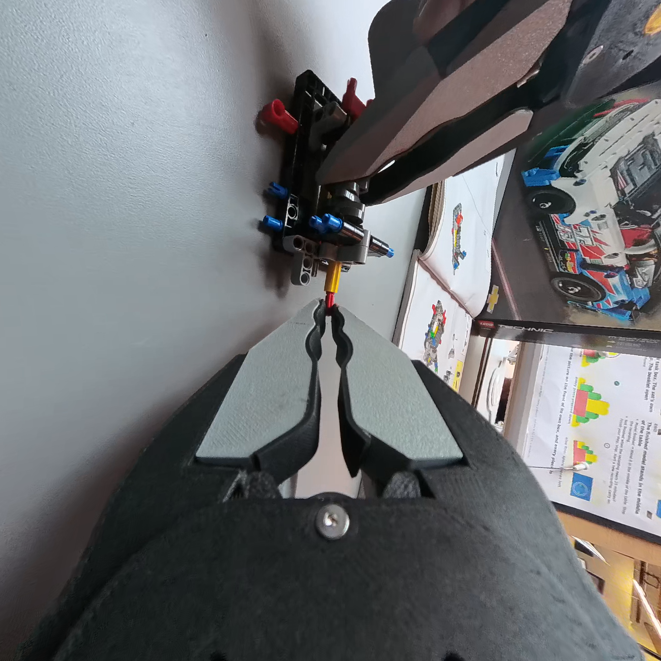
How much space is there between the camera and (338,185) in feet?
0.455

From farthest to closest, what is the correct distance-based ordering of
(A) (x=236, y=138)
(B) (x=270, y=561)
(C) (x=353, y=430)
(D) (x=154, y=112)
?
(A) (x=236, y=138) → (D) (x=154, y=112) → (C) (x=353, y=430) → (B) (x=270, y=561)

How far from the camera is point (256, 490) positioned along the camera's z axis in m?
0.058

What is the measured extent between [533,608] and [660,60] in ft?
2.212

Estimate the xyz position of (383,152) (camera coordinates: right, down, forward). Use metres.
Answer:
(0.023, -0.078, 0.121)

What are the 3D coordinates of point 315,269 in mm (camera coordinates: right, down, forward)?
(-8, -34, 155)

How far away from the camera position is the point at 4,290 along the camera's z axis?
0.262 ft

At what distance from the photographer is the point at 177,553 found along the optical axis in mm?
46

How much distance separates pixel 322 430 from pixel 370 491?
0.083 meters

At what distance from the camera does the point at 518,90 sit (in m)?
0.126

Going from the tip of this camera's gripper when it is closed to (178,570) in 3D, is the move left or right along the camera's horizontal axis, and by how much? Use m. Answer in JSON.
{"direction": "left", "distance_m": 0.024}

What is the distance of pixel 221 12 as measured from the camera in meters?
0.114

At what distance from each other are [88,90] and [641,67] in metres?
0.221

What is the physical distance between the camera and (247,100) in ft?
0.413

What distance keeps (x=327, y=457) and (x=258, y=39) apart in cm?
23.5

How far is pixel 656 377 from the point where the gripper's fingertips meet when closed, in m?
0.507

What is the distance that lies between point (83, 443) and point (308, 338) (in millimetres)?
86

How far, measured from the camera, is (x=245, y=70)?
0.124m

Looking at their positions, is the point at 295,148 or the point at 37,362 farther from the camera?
the point at 295,148

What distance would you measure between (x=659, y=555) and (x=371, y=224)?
54.9 centimetres

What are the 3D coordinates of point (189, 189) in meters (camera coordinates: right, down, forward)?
(-0.057, -0.057, 0.113)

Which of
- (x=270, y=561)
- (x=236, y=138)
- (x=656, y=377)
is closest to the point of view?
(x=270, y=561)

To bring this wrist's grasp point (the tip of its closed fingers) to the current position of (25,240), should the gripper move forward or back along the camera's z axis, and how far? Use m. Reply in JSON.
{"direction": "back", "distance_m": 0.071}

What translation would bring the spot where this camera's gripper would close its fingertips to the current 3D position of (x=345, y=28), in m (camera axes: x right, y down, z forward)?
(0.009, -0.164, 0.010)

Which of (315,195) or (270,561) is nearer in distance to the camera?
(270,561)

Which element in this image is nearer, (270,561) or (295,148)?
(270,561)

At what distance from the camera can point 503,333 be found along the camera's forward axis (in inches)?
15.62
